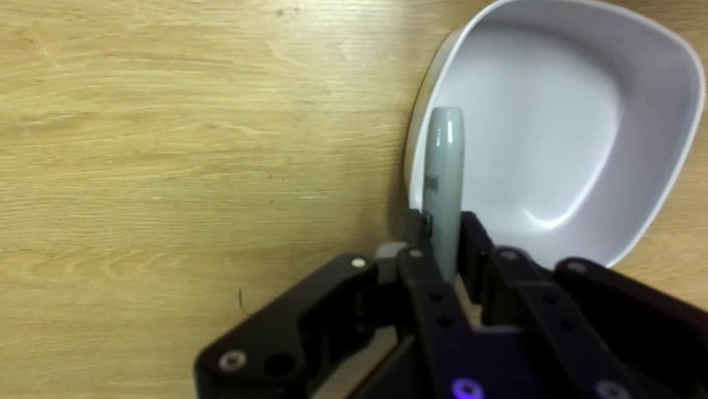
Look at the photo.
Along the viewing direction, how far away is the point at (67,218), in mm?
321 millimetres.
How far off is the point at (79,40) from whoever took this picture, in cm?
28.1 centimetres.
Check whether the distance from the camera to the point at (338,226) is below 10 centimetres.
No.
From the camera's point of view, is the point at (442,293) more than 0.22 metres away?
No.
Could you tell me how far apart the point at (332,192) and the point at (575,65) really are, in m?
0.205 metres.
